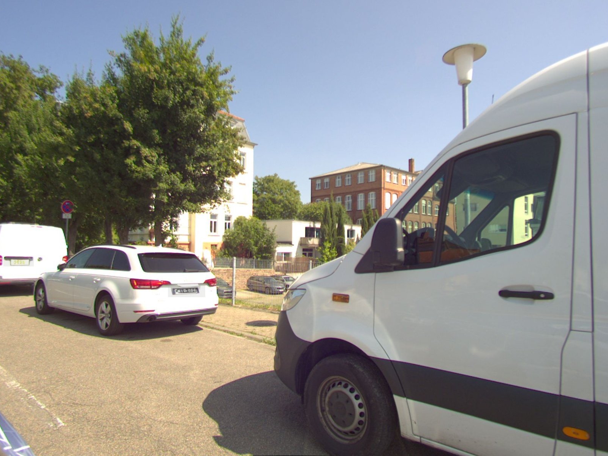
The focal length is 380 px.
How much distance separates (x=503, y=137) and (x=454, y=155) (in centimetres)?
27

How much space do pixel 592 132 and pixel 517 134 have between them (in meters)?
0.34

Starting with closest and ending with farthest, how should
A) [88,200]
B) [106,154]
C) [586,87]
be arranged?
1. [586,87]
2. [106,154]
3. [88,200]

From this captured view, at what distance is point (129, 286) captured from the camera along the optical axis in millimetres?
5706

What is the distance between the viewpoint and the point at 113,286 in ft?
19.3

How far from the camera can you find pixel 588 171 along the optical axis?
191 cm

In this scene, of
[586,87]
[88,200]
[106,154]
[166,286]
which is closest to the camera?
[586,87]

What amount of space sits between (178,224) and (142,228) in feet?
7.25

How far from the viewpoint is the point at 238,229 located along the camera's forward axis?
42.6m

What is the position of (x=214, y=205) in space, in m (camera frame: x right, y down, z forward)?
(-3.45, -0.83, 14.39)

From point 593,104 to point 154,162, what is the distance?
12347 mm

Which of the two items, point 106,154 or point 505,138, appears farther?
point 106,154

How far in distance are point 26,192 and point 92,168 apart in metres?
10.6

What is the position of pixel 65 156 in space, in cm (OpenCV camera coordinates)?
(-795, -230, 1232)

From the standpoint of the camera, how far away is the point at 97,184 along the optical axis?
13.3 m

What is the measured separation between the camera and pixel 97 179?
43.5ft

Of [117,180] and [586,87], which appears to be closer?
[586,87]

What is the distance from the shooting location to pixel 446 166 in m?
2.37

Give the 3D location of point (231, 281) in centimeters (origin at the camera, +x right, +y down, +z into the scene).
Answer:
(-187, 133, 959)

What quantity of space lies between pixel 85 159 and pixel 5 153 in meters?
11.4

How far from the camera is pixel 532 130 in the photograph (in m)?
2.11

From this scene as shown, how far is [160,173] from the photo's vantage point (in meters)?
12.8

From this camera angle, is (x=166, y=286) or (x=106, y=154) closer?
(x=166, y=286)
